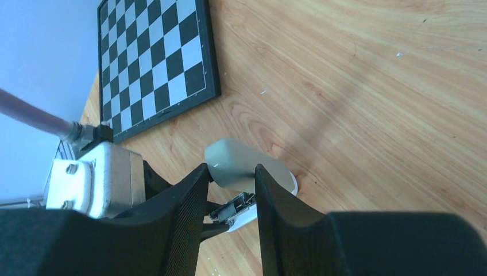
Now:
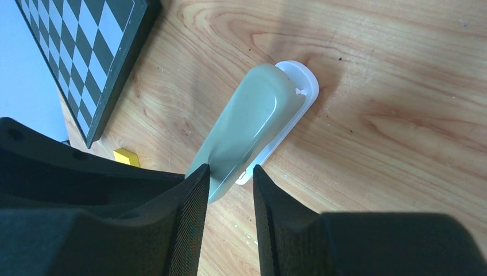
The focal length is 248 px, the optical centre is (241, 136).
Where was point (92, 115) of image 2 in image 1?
[123, 129]
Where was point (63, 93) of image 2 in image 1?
[101, 98]
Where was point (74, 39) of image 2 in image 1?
[141, 75]
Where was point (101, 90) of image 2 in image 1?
[144, 118]
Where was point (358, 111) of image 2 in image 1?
hidden
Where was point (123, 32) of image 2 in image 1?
[187, 97]
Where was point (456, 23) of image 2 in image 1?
[369, 193]
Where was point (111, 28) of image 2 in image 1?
[178, 89]
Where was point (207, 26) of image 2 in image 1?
[246, 123]
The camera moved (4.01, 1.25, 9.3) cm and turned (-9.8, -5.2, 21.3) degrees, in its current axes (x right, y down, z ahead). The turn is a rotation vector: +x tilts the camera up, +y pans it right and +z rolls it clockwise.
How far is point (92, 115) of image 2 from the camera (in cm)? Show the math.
Same point in image 1: (123, 129)
Lens distortion: small
Without the rotation = (123, 129) rotated by (9.8, 5.2, -21.3) degrees = (146, 126)
Parallax in x = 146 − 92 = 54 px
Pixels from centre = 146 − 241 = -95 px
Depth = (focal length × move right − pixels from centre × move ahead) / parallax = (248 × 4.01 − (-95) × 9.3) / 54 = (994.48 − (-883.5)) / 54 = 1877.98 / 54 = 34.8 cm
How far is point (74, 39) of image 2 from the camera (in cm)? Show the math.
Same point in image 1: (141, 75)
Lens distortion: small
Without the rotation = (141, 75) rotated by (9.8, 5.2, -21.3) degrees = (139, 70)
Parallax in x = 139 − 74 = 65 px
Pixels from centre = 139 − 241 = -102 px
Depth = (focal length × move right − pixels from centre × move ahead) / parallax = (248 × 4.01 − (-102) × 9.3) / 65 = (994.48 − (-948.6)) / 65 = 1943.08 / 65 = 29.9 cm
